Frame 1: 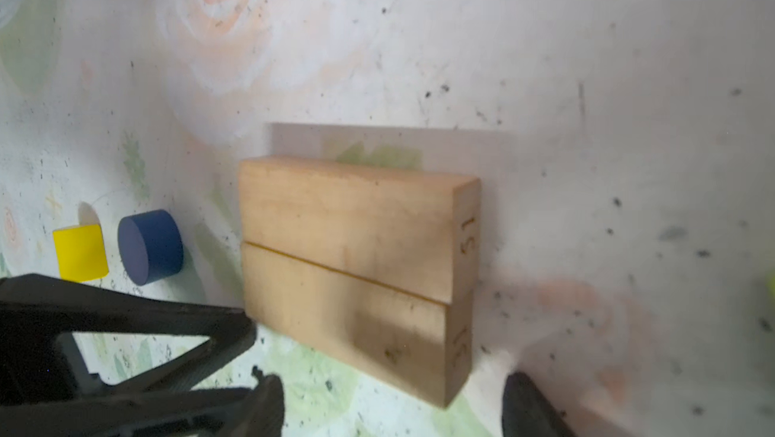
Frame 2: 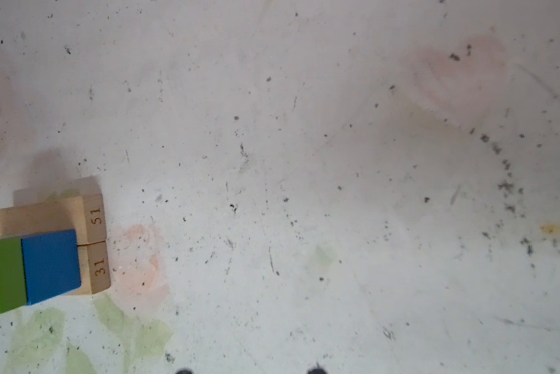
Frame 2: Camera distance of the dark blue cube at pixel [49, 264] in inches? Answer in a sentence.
The estimated depth of the dark blue cube at pixel [49, 264] from the camera is 7.5 inches.
